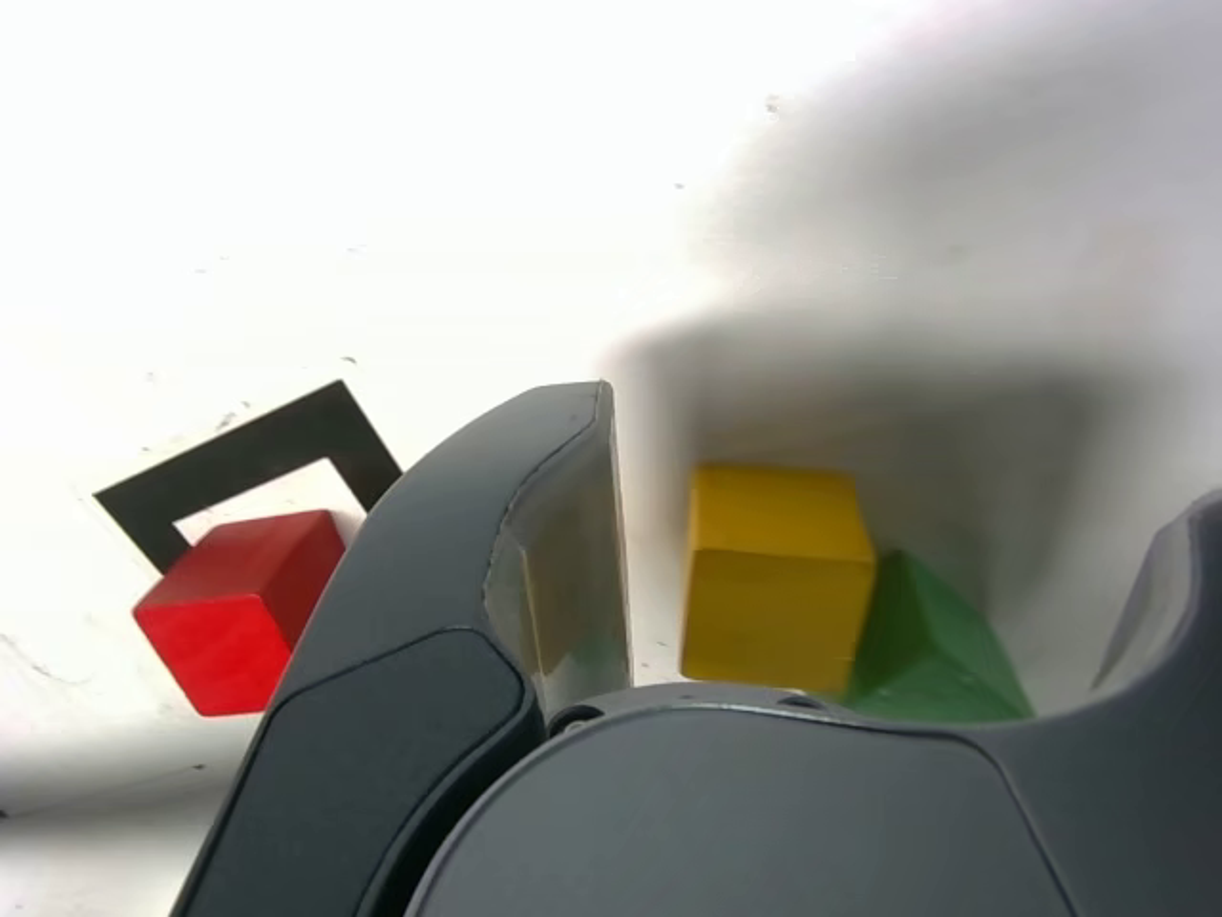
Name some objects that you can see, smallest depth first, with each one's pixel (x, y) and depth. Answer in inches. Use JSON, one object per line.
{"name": "yellow cube", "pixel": [781, 577], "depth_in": 6.6}
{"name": "red cube", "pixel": [228, 618], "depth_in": 7.5}

